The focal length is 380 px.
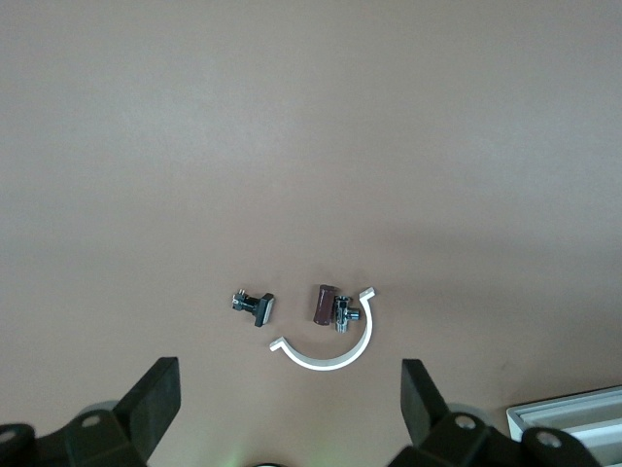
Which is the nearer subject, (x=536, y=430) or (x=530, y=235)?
(x=536, y=430)

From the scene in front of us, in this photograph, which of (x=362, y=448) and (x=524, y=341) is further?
(x=362, y=448)

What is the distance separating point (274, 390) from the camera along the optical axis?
0.66 m

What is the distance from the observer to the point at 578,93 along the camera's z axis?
56.8 cm

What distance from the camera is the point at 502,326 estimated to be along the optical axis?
0.63 m

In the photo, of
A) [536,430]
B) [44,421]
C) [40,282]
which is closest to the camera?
[536,430]

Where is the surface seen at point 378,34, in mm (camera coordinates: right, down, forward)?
(97, -305, 562)

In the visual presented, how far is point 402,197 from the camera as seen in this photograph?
0.60 metres

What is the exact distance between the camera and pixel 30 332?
65.8 cm

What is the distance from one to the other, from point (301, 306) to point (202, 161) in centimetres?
28.9

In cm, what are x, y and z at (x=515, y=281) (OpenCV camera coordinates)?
(33.4, 7.3, 62.0)

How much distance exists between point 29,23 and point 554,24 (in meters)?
0.79

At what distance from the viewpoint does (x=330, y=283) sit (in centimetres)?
62.9

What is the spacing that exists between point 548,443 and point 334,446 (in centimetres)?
67.0

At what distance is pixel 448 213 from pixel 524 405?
0.37m

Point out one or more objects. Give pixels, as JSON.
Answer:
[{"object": "white C-shaped ring", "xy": [326, 365]}]

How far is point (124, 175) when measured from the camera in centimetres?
60.8

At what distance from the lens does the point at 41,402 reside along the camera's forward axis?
0.68 metres
